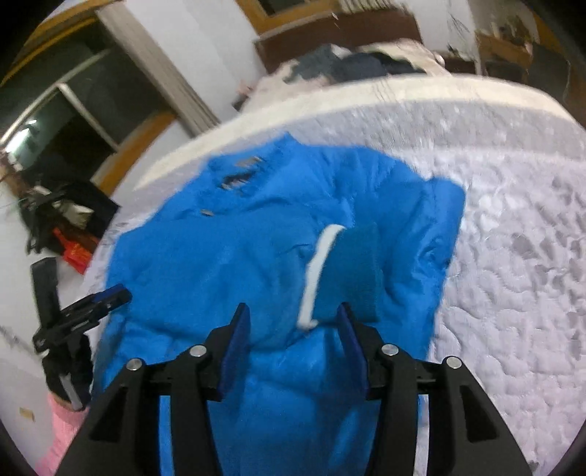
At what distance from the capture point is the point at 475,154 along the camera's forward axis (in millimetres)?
174

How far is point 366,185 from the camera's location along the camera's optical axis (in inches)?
7.25

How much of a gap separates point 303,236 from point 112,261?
367mm

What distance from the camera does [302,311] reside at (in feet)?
0.44

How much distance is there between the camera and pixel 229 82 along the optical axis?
2.12 meters

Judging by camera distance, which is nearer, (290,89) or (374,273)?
(374,273)

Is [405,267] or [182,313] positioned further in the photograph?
[182,313]

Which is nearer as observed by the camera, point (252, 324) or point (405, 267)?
point (405, 267)

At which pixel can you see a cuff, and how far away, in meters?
(351, 271), 0.131 meters

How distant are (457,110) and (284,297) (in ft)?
1.17

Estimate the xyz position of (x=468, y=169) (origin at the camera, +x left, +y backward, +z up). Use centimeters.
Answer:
(-18.4, -17.0, 8.5)

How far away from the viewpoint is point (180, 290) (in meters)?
0.20

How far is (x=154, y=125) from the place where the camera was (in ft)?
4.75

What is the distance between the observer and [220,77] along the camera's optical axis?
1973 mm

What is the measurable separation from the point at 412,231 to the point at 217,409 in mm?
185

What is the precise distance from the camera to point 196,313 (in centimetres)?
17.1

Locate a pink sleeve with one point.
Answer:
(62,432)

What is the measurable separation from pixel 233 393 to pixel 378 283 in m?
0.13

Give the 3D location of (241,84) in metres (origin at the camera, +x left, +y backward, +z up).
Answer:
(0.662, -2.234, 2.119)
